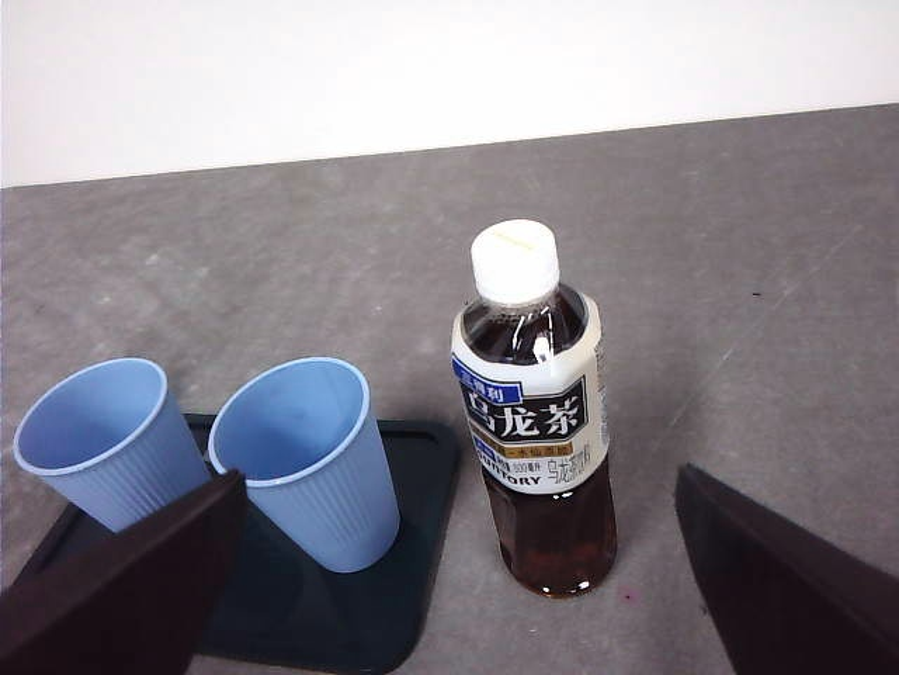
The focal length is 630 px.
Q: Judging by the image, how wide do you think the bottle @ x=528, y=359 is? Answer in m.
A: 0.054 m.
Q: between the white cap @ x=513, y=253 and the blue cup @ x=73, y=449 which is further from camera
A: The blue cup.
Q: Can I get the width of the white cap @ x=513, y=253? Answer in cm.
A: 2.8 cm.
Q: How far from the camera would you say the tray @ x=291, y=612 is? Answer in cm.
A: 35.0 cm.
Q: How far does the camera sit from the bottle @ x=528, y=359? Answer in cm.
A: 22.4 cm.
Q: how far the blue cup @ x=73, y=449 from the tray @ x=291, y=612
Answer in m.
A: 0.158 m.
